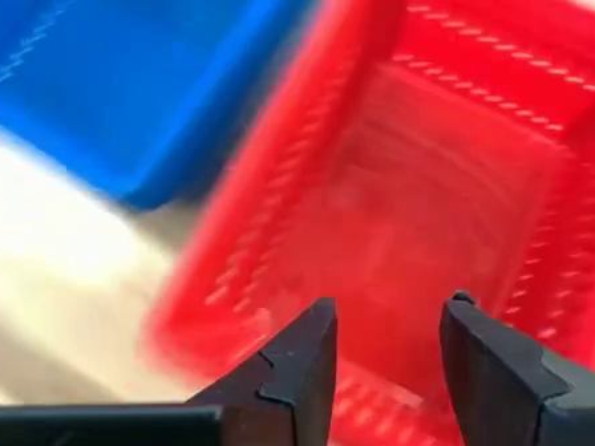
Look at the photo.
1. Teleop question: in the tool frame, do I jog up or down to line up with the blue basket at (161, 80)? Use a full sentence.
In the end effector's frame, pointing straight at the blue basket at (161, 80) requires the gripper to move up.
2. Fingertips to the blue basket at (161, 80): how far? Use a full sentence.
The gap between the jaw tips and the blue basket at (161, 80) is about 31.0 cm.
